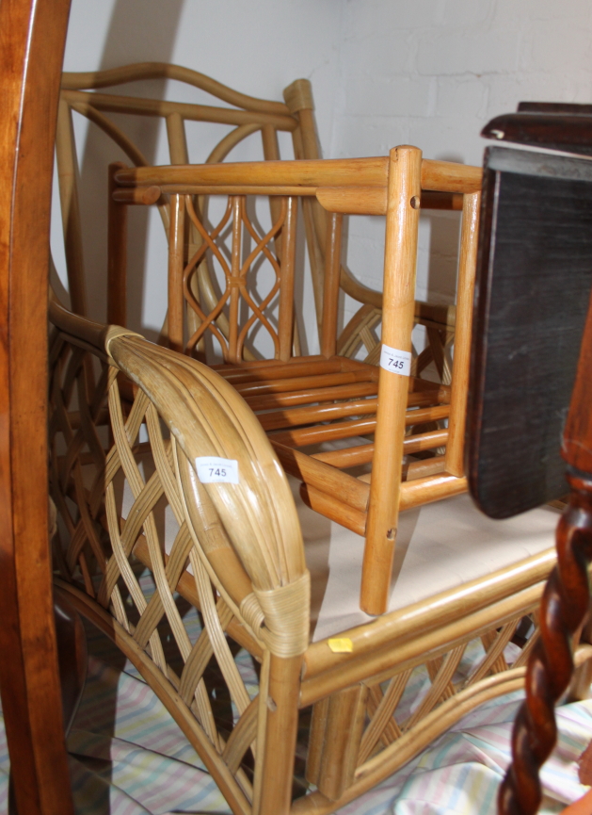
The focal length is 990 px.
Q1. Give me the depth of the beige seat cushion at (419, 551). I need it in cm.
A1. 114 centimetres.

Q2. Is the curved rattan armrest at (238, 501) less than 50 centimetres out from the lens? Yes or no?
A2. No.

Q3. distance camera the spot at (56, 16)
I need it in cm.
A3. 74 centimetres.

Q4. Which is nearer in depth, the spot at (517, 560) or the spot at (392, 316)?
A4. The spot at (392, 316).

Q5. how far away is the spot at (431, 592) from the camera in this shot
I need it in cm.
A5. 104 centimetres.

Q6. What's the as-the-crow-flies distance from the curved rattan armrest at (238, 501) to the beige seat cushion at (419, 551)? I need it in cm.
A6. 34 centimetres.

